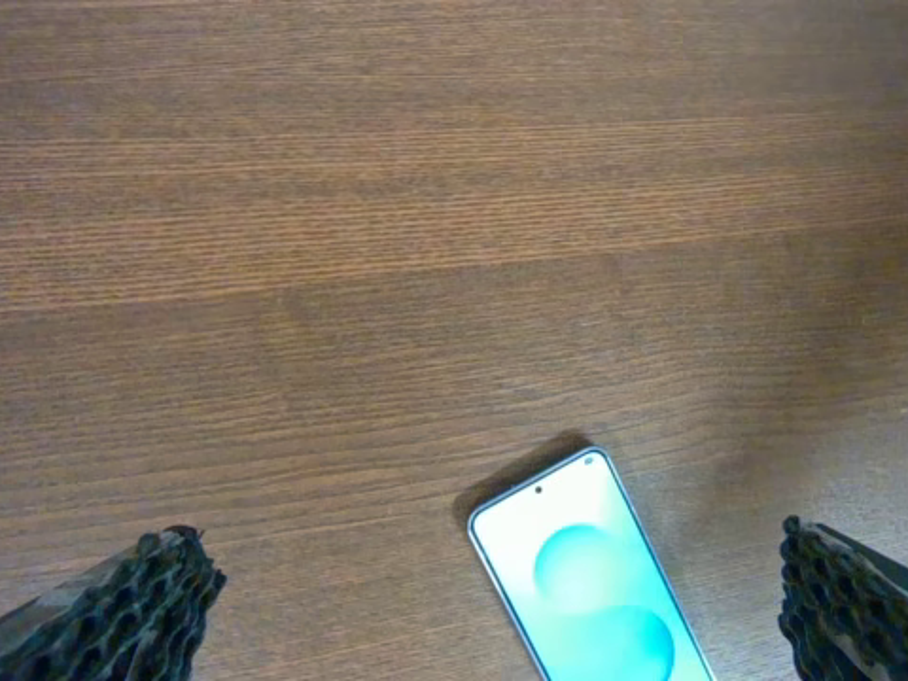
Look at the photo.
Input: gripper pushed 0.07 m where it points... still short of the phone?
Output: yep
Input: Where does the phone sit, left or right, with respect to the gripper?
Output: right
